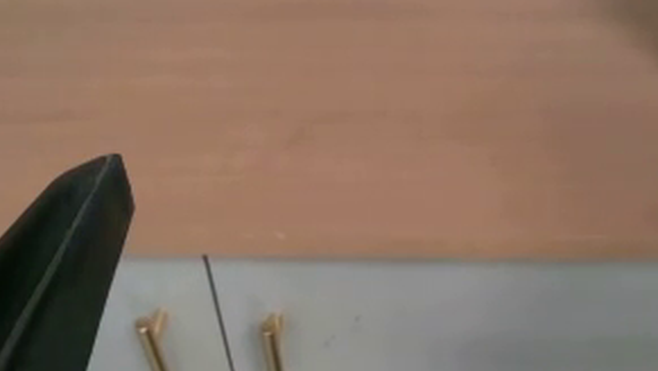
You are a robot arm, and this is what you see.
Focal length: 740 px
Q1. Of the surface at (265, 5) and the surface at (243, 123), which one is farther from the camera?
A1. The surface at (265, 5) sits farther back.

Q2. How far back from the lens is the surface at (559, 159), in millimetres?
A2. Estimated at 476 millimetres.

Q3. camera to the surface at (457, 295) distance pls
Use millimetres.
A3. 475 millimetres from the camera.

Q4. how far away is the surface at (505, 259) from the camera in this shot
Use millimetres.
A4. Roughly 436 millimetres from the viewpoint.

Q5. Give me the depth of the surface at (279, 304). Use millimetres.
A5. 491 millimetres from the camera.

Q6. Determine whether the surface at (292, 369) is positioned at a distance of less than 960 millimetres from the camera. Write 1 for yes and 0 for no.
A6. 1

